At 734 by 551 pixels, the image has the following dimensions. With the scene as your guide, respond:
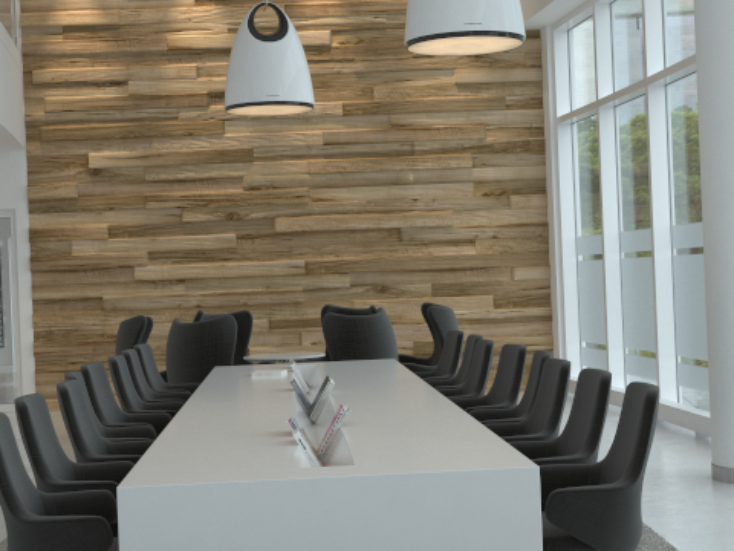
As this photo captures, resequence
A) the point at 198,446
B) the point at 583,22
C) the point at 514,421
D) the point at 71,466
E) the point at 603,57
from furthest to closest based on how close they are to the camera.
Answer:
the point at 583,22
the point at 603,57
the point at 514,421
the point at 71,466
the point at 198,446

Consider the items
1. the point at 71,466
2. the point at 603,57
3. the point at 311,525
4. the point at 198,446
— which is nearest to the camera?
the point at 311,525

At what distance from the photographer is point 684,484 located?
29.1 feet

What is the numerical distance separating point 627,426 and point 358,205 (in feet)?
35.4

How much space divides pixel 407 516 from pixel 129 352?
17.9 ft

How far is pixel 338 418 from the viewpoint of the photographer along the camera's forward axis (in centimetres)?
641

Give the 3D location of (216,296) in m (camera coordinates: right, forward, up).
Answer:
(-1.78, 16.01, -0.24)

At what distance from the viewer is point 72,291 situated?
1600cm

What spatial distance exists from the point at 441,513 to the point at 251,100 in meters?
8.45

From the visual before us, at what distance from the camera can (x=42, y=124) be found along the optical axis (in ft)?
52.5

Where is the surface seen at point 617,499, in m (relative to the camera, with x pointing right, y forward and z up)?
(0.94, 5.08, -0.84)

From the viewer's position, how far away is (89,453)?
6.59 meters

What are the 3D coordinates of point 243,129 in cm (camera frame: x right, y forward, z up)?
(-146, 1606, 173)

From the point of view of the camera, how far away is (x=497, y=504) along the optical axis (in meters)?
4.84

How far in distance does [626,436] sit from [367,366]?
5213mm

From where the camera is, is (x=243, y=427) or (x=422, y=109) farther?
(x=422, y=109)

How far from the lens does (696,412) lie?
1118 centimetres

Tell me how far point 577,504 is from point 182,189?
37.9 feet

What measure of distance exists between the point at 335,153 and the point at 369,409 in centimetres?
918

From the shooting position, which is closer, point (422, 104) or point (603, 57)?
point (603, 57)

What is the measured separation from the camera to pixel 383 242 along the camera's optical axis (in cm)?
1610

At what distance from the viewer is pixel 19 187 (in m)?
16.0

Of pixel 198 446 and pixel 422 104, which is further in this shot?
pixel 422 104
